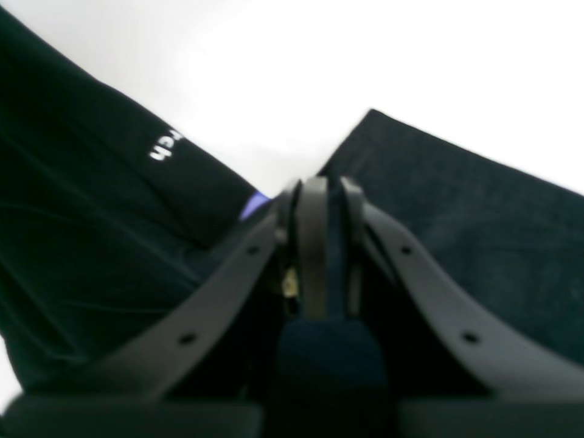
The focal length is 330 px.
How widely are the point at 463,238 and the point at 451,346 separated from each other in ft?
0.41

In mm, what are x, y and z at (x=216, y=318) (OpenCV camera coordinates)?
(-14, 19, 65)

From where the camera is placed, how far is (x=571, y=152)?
6.29 inches

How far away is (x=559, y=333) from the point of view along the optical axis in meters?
0.15

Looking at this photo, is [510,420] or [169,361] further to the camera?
[169,361]

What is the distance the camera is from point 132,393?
0.163ft

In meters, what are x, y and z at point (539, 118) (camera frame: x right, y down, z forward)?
(0.133, -0.054, 0.165)

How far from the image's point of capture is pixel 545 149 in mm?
163

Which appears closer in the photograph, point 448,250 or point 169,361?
point 169,361

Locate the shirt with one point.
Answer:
(518, 243)

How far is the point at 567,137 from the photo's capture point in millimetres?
160

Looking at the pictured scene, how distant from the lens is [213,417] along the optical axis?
0.127 ft

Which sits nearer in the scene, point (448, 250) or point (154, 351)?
point (154, 351)

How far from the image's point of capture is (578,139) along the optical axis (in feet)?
0.52

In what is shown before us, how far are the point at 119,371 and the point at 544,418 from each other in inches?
2.29

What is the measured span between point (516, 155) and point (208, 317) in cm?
17.9

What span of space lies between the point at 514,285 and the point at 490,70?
0.12m

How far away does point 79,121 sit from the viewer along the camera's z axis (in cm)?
21.3
